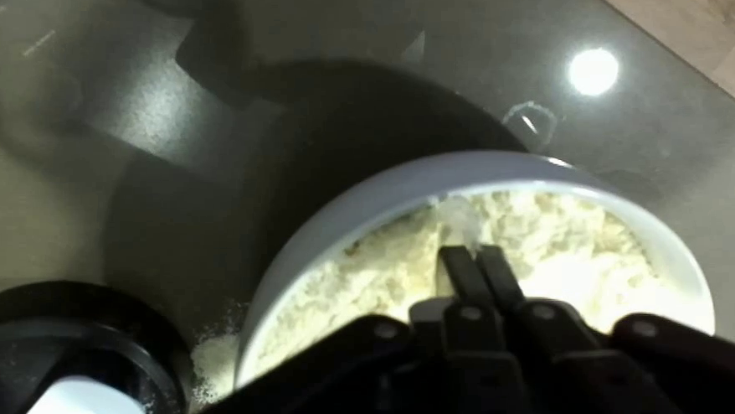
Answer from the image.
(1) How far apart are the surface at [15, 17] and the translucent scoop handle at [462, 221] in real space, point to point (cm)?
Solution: 14.9 centimeters
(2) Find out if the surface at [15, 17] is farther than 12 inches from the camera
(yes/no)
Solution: no
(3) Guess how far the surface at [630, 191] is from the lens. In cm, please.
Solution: 25.7 centimeters
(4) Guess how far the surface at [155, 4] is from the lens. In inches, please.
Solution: 7.6 inches
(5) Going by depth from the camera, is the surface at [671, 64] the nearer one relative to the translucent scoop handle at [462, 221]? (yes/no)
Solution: no
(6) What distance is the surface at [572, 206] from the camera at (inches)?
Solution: 7.0 inches
